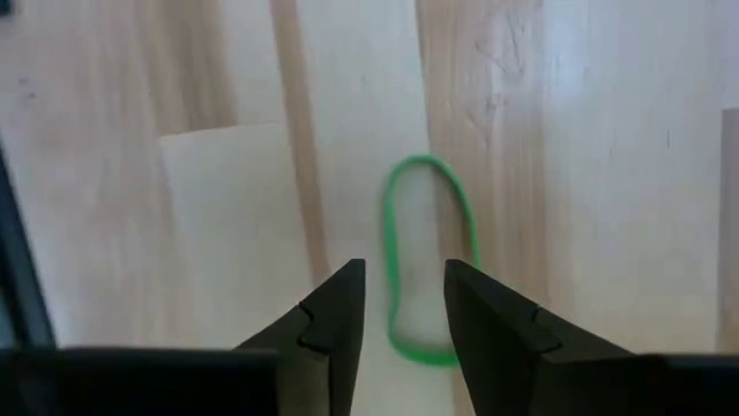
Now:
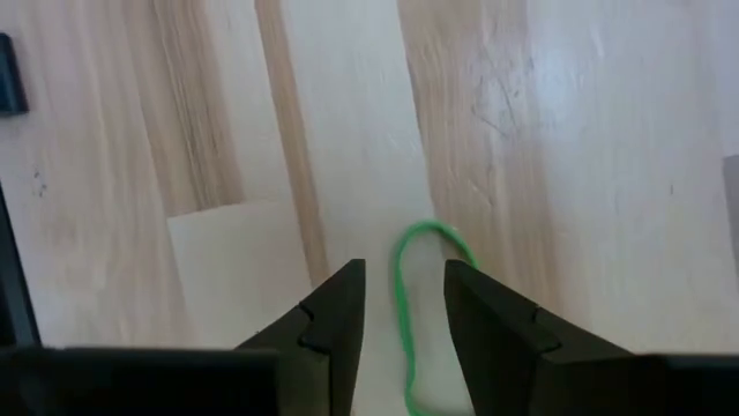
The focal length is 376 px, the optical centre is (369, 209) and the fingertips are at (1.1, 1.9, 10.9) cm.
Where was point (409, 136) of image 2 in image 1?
[409, 68]
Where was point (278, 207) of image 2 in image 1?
[273, 133]
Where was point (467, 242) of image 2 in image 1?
[459, 178]
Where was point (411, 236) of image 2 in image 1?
[404, 168]
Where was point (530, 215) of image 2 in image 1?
[524, 158]
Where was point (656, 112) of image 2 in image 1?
[661, 58]
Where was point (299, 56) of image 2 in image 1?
out of view
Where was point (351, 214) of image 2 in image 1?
[346, 145]
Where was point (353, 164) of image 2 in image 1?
[351, 92]
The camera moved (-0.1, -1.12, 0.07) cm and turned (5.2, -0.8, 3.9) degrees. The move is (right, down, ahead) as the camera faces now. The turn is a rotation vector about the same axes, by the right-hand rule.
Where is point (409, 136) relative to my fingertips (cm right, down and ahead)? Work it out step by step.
Same point in image 1: (409, 68)
Lens distortion: small
Without the rotation = (409, 68) rotated by (-5.2, 0.8, -3.9) degrees = (405, 103)
Shift in y = 103 - 136 = -33 px
Pixels from centre = 103 - 209 = -106 px
Depth = (focal length × move down - pixels from centre × move ahead) / shift = (376 × (-1.12) - (-106) × 0.07) / (-33) = (-421.12 - (-7.42)) / (-33) = -413.7 / (-33) = 12.5 cm
Right of the camera = (x - centre x) × depth / focal length = (409 - 369) × 12.5 / 376 = 1.3 cm
Down from the camera = (y - centre y) × depth / focal length = (136 - 209) × 12.5 / 376 = -2.4 cm
Offset = (right, down, depth) - fingertips = (1.3, -2.4, 12.5) - (1.1, 1.9, 10.9) = (0.2, -4.3, 1.6) cm
Between the fingers? no
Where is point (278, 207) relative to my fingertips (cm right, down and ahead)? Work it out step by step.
Same point in image 1: (273, 133)
Lens distortion: small
Without the rotation = (273, 133) rotated by (-5.2, 0.8, -3.9) degrees = (276, 175)
Shift in y = 175 - 207 = -32 px
Pixels from centre = 175 - 209 = -34 px
Depth = (focal length × move down - pixels from centre × move ahead) / shift = (376 × (-1.12) - (-34) × 0.07) / (-32) = (-421.12 - (-2.38)) / (-32) = -418.74 / (-32) = 13.1 cm
Right of the camera = (x - centre x) × depth / focal length = (278 - 369) × 13.1 / 376 = -3.2 cm
Down from the camera = (y - centre y) × depth / focal length = (207 - 209) × 13.1 / 376 = -0.1 cm
Offset = (right, down, depth) - fingertips = (-3.2, -0.1, 13.1) - (1.1, 1.9, 10.9) = (-4.3, -2.0, 2.2) cm
Between the fingers? no
